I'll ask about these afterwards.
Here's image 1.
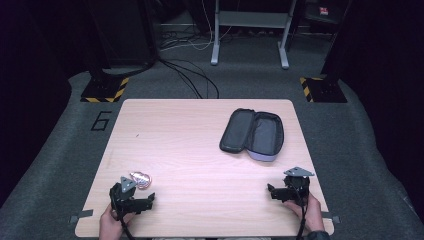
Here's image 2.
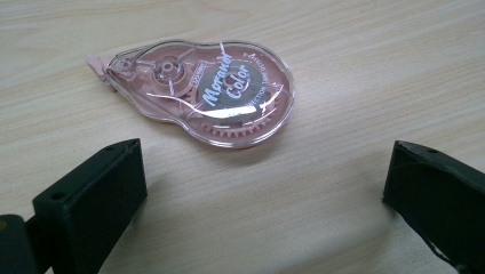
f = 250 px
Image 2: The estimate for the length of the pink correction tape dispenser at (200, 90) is 7.8cm.
